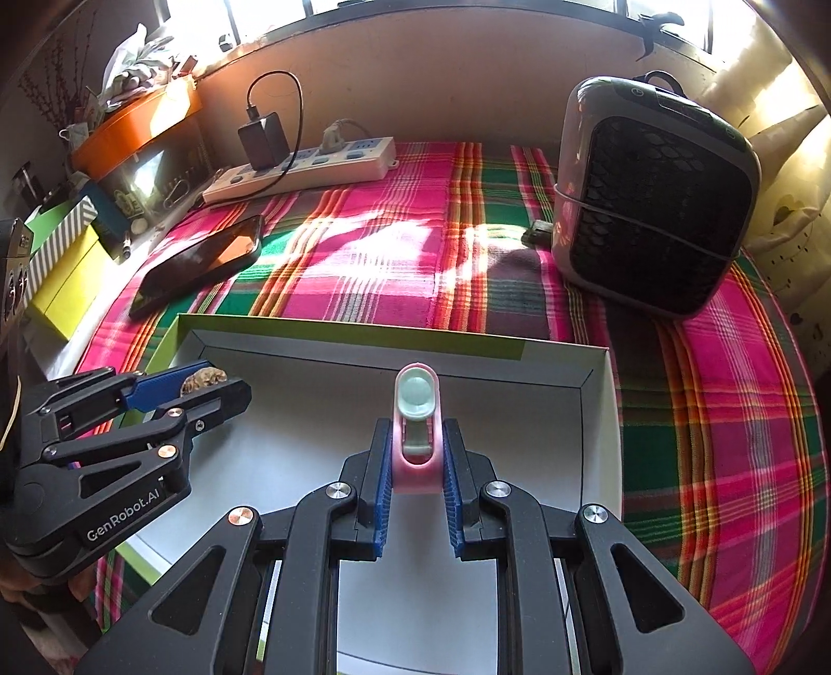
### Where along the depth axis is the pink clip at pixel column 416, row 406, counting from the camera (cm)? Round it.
The depth is 11 centimeters.

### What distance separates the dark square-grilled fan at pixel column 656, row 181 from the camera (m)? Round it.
I'd estimate 0.10 meters.

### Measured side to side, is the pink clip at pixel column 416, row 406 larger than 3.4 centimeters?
no

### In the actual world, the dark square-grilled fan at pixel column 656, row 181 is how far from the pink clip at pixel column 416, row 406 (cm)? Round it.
Estimated: 15 centimeters.

